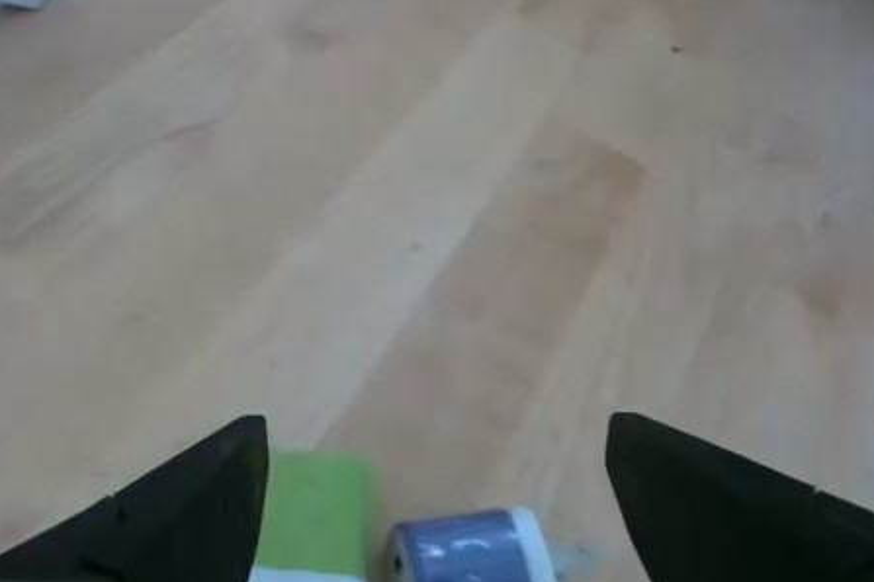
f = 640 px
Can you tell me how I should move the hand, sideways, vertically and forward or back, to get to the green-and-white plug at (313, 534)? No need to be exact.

0.02 m left / 0.04 m down / 0.02 m forward.

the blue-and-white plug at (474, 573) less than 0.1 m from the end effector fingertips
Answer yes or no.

Yes.

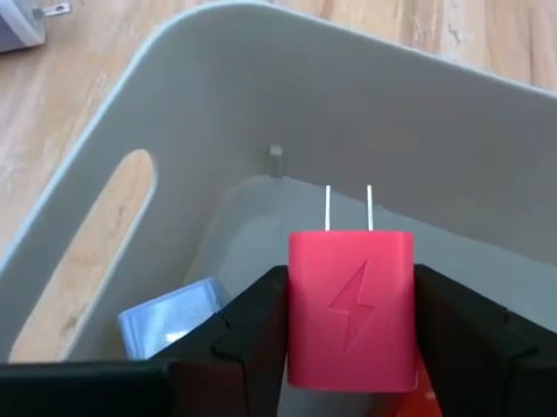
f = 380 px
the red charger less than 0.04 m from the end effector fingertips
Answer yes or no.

Yes.

